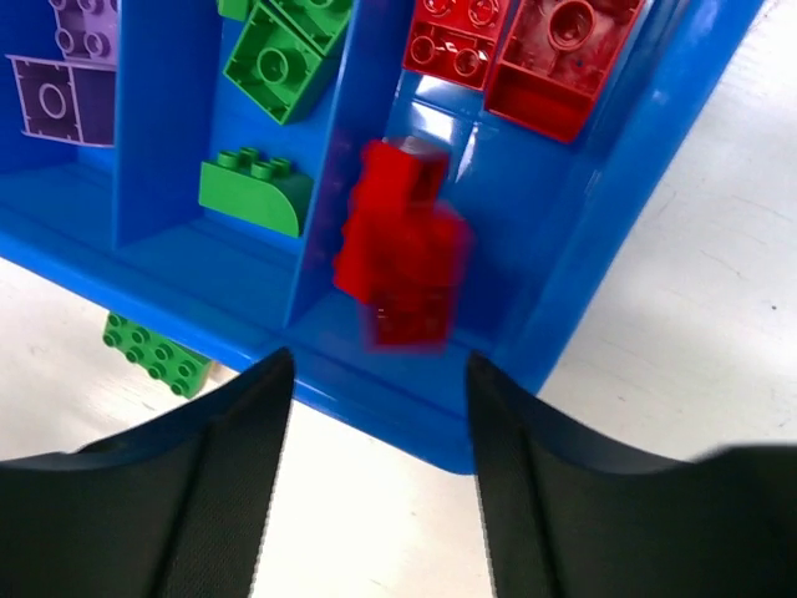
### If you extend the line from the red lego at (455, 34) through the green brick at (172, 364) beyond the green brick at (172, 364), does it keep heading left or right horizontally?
left

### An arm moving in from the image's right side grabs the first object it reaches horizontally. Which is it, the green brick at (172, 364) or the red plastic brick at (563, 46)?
the red plastic brick

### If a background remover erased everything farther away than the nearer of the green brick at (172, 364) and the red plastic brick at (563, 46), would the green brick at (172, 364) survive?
no

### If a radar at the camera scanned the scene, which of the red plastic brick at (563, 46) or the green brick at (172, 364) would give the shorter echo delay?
the red plastic brick

